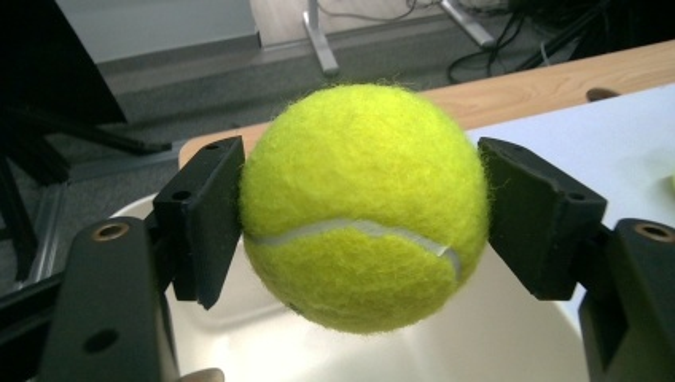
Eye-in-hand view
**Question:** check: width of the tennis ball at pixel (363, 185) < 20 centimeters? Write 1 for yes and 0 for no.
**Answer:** 1

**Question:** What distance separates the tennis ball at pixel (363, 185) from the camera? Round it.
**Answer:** About 8 centimeters

